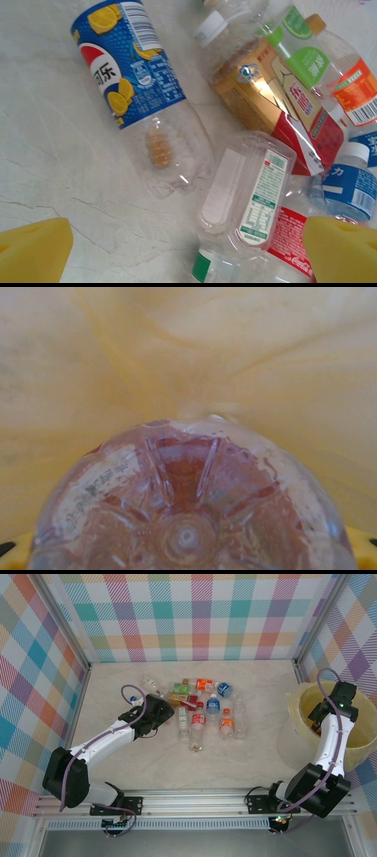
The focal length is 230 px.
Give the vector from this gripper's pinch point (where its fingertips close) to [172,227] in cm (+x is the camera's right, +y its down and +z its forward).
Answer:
(-1.3, 4.4, 12.3)

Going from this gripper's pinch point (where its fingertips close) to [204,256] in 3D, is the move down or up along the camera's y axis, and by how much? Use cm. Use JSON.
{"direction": "down", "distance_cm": 6.0}

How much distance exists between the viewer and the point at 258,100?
202 millimetres

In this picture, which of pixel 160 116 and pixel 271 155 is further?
pixel 271 155

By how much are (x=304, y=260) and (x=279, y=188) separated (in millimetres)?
71

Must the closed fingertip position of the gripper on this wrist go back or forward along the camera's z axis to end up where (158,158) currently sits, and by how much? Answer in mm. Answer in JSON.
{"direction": "forward", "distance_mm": 64}

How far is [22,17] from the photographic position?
0.173 metres

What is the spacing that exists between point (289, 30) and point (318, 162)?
130 millimetres

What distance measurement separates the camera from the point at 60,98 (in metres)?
0.182

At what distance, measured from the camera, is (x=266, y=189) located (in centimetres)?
19.0

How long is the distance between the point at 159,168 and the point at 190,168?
0.022m

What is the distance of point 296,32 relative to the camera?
225 mm

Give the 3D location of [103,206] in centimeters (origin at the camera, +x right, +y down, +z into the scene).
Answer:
(-6.8, 5.3, 19.1)

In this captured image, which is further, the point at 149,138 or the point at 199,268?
the point at 199,268

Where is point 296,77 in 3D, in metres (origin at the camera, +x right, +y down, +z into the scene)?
(0.102, -0.059, 0.210)

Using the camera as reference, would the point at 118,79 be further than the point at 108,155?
No

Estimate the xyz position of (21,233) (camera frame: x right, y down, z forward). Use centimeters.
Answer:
(-5.3, 3.0, 7.5)

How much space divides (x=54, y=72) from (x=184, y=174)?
13.0 cm

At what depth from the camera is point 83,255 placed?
182 millimetres

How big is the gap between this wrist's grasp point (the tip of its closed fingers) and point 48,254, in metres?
0.050

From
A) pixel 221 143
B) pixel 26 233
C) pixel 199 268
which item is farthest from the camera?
pixel 221 143

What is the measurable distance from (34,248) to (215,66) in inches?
7.49

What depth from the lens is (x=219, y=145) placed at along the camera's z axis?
245 millimetres

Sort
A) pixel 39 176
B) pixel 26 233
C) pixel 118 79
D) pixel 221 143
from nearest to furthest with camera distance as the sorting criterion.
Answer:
pixel 26 233, pixel 118 79, pixel 39 176, pixel 221 143

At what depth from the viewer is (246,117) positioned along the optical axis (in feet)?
0.726

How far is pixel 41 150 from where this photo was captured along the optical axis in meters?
0.174
